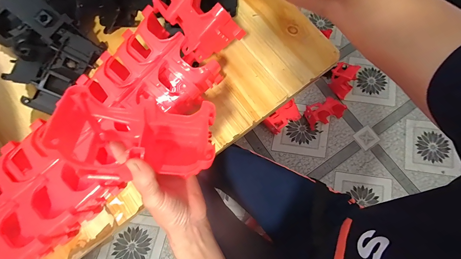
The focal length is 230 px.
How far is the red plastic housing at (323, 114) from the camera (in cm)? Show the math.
Endpoints: (308, 124), (346, 106)
True size ~ 17.4 cm
Apparent size = sqrt((346 - 308)**2 + (124 - 106)**2) = 42 px
Depth = focal length * true size / apparent size = 230 * 17.4 / 42 = 95.3 cm
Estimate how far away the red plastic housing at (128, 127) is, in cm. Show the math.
Endpoints: (45, 129), (215, 151)
True size ~ 20.0 cm
Apparent size = sqrt((215 - 45)**2 + (151 - 129)**2) = 171 px
Depth = focal length * true size / apparent size = 230 * 20.0 / 171 = 26.9 cm
